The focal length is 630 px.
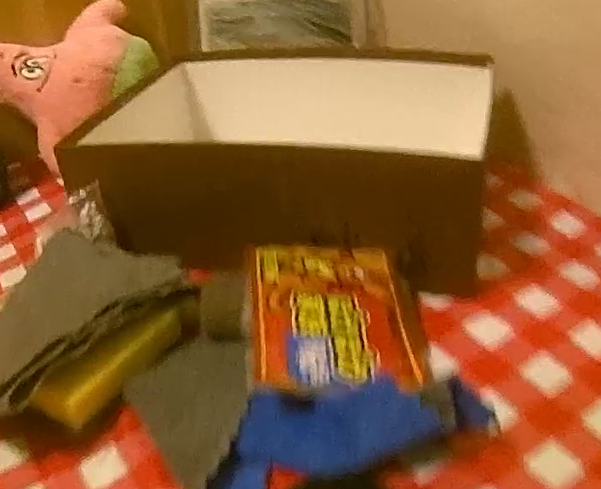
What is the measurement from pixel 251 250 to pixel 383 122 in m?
0.272

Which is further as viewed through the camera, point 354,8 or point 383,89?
point 354,8

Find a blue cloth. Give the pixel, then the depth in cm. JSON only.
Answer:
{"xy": [329, 433], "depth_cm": 34.1}

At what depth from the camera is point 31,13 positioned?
0.712 m

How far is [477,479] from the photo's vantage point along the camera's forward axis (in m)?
0.328

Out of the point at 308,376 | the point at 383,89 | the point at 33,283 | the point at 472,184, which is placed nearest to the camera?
the point at 308,376

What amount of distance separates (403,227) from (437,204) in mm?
32

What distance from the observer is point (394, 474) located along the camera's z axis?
1.100 feet

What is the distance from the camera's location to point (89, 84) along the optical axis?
2.210ft

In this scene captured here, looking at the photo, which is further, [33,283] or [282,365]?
[33,283]

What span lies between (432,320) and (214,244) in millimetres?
180

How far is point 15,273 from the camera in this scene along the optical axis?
56.0 cm

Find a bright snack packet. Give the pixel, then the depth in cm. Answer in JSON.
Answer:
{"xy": [329, 322], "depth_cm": 39.4}

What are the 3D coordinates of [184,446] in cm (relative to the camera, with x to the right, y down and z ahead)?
(-6.7, 11.5, 34.8)

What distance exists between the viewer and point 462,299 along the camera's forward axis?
46.3 centimetres

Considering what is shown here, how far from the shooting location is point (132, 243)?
529 millimetres

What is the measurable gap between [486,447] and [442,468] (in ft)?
0.103

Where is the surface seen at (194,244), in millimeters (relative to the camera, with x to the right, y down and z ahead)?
(-85, -1, 510)

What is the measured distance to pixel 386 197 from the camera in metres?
0.435
